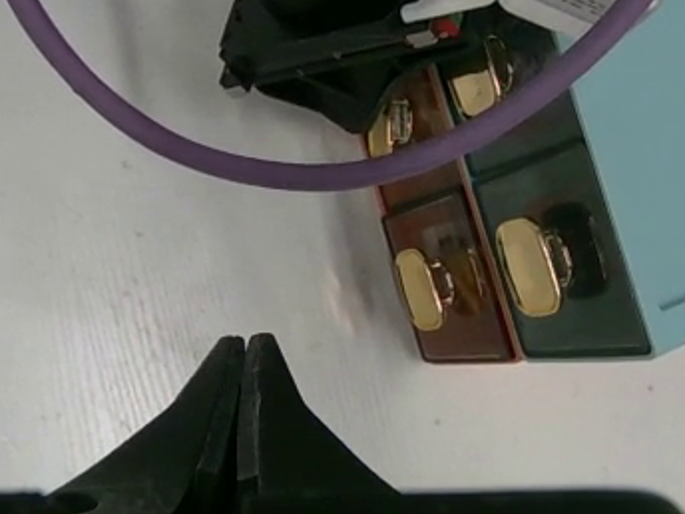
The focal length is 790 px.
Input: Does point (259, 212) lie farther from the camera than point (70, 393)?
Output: Yes.
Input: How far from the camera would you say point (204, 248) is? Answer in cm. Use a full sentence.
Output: The camera sees point (204, 248) at a depth of 36.8 centimetres.
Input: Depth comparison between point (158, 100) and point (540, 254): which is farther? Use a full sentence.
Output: Of the pair point (158, 100) and point (540, 254), the one farther out is point (158, 100).
